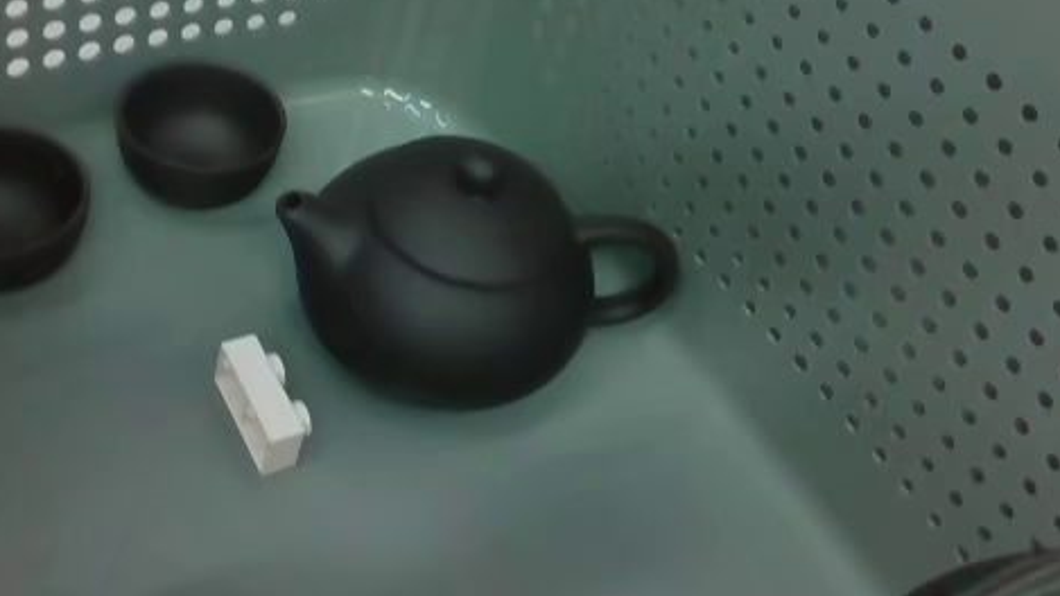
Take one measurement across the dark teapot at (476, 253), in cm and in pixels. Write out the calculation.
Physical size ≈ 7.6 cm
Opposite edges: (424, 138), (537, 387)
Size in the image = √((537 - 424)² + (387 - 138)²) = 273 px
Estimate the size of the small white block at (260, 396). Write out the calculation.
Physical size ≈ 3.7 cm
Opposite edges: (233, 339), (295, 467)
Size in the image = √((295 - 233)² + (467 - 339)²) = 142 px
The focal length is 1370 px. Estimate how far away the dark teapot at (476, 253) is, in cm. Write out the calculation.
Distance = focal length × physical size / size in the image = 1370 × 7.6 / 273 = 38.1 cm
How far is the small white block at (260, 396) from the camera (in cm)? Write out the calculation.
Distance = focal length × physical size / size in the image = 1370 × 3.7 / 142 = 35.7 cm
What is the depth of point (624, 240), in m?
0.40
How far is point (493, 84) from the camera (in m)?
0.46
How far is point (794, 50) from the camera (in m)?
0.35
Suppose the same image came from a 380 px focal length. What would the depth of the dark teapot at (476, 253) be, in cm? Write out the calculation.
Distance = focal length × physical size / size in the image = 380 × 7.6 / 273 = 10.6 cm
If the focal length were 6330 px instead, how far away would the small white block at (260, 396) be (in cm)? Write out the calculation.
Distance = focal length × physical size / size in the image = 6330 × 3.7 / 142 = 164.9 cm
